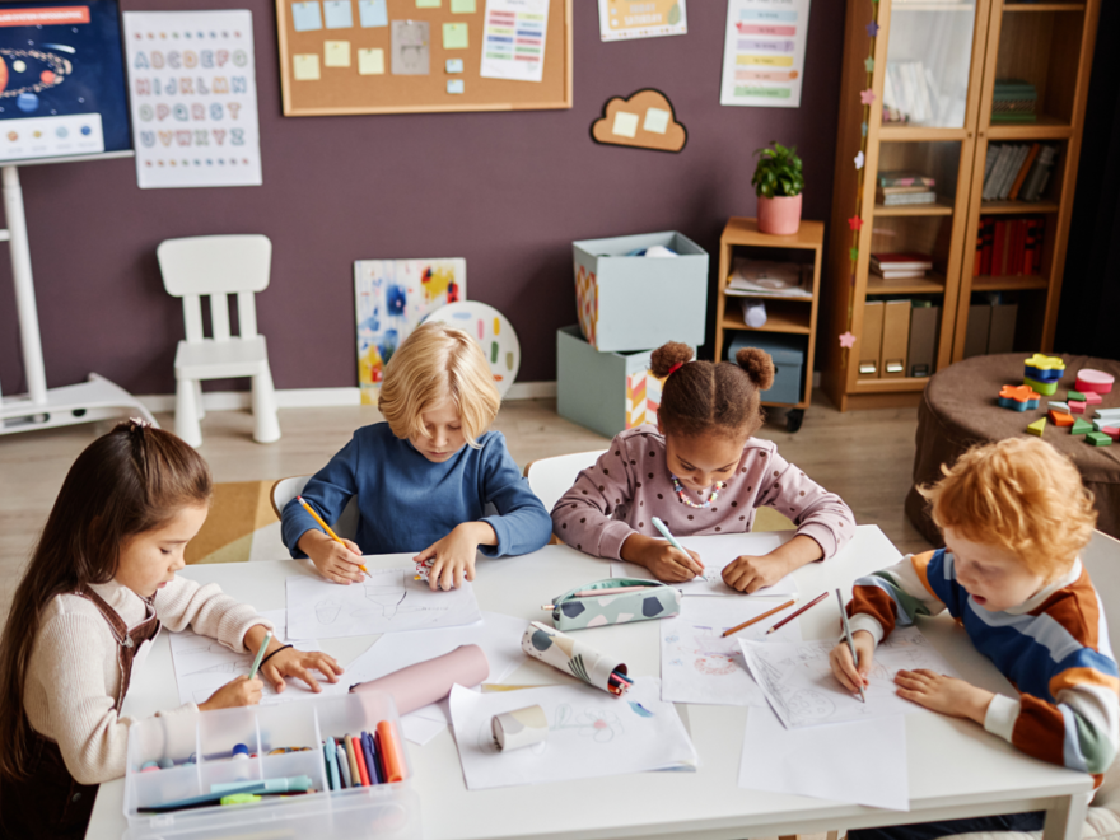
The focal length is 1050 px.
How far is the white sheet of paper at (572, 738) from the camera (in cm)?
121.4
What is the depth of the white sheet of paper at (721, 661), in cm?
138.2
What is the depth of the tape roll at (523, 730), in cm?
119.2
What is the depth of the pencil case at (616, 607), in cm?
145.0
